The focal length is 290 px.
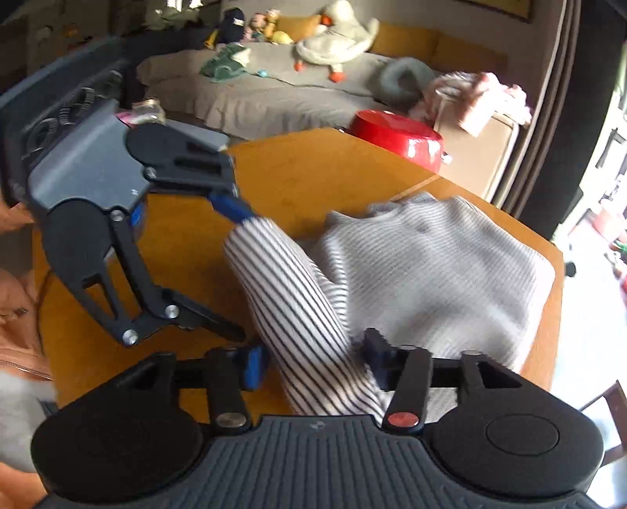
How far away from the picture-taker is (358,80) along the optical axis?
140.8 cm

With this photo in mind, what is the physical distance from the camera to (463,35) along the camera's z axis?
107.6cm

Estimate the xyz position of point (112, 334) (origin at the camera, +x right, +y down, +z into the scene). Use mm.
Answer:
(-108, 36, 123)

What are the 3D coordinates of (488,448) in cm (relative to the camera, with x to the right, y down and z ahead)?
(3.5, 3.7, 4.3)

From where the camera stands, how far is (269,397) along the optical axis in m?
0.17

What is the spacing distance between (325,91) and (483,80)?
0.93 m

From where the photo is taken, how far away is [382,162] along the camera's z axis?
48.0cm

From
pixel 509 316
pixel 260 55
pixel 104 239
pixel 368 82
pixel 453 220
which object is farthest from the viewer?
pixel 260 55

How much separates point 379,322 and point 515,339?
110mm

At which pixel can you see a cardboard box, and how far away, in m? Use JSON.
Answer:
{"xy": [482, 148], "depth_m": 0.717}

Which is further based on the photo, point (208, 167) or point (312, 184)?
point (312, 184)

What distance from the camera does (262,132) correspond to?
1.24 metres

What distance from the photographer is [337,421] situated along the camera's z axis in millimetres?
58

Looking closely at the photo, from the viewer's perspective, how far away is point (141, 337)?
13.6 centimetres

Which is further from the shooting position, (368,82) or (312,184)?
(368,82)

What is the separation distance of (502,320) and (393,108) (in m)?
1.39

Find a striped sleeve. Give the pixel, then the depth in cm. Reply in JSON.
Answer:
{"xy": [297, 297], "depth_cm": 13.1}

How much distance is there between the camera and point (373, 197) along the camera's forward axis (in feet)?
1.23

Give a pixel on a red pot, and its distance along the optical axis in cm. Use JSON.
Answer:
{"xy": [399, 132], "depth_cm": 57.4}

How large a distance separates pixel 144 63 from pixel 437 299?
2.75 m
